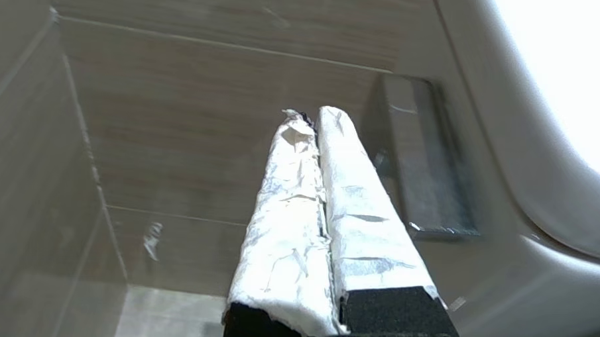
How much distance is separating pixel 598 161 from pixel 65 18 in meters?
0.40

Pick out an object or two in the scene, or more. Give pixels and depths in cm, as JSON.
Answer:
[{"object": "toilet", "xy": [577, 70], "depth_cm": 15.8}]

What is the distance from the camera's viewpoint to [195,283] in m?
0.78

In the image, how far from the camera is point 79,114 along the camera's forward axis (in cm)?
44.7

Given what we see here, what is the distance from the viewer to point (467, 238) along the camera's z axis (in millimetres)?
166

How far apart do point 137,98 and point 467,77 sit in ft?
1.13

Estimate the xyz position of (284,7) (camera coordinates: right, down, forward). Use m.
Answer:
(-0.014, -0.141, 0.367)

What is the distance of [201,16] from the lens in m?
0.37

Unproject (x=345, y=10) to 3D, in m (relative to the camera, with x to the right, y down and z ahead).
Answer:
(0.039, -0.139, 0.373)

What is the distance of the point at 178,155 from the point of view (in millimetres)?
499

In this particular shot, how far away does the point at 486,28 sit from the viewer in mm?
180

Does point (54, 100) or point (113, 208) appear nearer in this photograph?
point (54, 100)

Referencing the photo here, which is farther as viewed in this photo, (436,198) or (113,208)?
(113,208)

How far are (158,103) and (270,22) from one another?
15.1 centimetres

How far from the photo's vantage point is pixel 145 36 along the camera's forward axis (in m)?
0.38

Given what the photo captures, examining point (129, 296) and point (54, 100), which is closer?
point (54, 100)

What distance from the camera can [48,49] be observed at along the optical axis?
1.197 feet

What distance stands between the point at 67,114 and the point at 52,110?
0.03 meters
